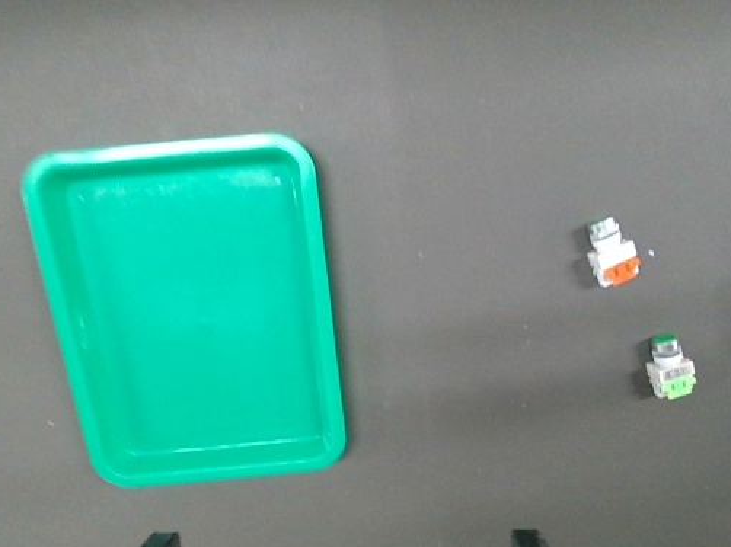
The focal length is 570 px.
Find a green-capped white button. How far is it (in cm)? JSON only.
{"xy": [672, 368], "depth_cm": 57.6}
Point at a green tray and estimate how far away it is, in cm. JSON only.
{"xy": [185, 306], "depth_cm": 56.3}
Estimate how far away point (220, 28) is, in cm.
49.6
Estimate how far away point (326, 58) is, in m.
0.507
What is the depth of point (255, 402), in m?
0.595
